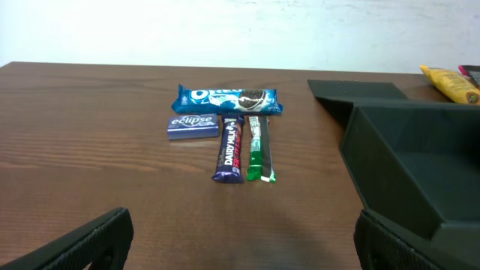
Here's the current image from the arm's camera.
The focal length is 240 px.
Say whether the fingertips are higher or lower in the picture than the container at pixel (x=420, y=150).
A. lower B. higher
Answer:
A.
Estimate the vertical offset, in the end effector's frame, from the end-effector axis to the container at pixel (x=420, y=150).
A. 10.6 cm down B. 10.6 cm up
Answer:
A.
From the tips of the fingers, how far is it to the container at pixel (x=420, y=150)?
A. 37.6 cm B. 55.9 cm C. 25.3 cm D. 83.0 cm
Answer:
A.
